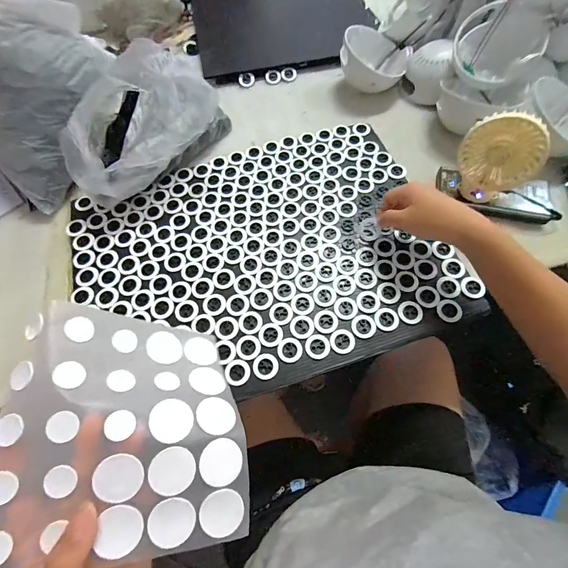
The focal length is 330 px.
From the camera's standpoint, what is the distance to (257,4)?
28.38 inches

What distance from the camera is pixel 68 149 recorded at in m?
0.40

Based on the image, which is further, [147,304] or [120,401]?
[147,304]

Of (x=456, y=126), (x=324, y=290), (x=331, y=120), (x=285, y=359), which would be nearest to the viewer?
(x=285, y=359)

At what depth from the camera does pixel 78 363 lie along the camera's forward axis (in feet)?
0.69

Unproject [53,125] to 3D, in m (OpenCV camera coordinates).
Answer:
(-0.306, -0.210, 0.432)

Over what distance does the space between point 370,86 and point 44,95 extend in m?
0.47

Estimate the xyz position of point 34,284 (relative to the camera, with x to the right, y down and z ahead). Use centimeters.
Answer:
(-33.0, 0.1, 42.8)

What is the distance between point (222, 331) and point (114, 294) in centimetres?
14.9

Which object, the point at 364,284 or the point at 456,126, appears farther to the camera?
the point at 456,126

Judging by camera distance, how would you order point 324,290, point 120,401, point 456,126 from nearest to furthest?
point 120,401
point 324,290
point 456,126

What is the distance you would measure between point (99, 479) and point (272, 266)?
285 millimetres

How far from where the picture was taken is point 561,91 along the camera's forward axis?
18.93 inches

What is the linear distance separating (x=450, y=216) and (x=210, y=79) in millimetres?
511

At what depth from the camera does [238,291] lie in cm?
40.9

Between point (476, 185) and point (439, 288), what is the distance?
5.53 inches

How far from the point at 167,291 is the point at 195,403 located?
0.21m

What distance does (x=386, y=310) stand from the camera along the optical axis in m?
0.39

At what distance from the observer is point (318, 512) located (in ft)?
1.22

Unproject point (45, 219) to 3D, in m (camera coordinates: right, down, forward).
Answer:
(-0.349, -0.094, 0.475)

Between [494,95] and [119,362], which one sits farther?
[494,95]

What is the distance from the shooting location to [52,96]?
421 millimetres

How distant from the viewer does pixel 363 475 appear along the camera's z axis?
42.5 centimetres
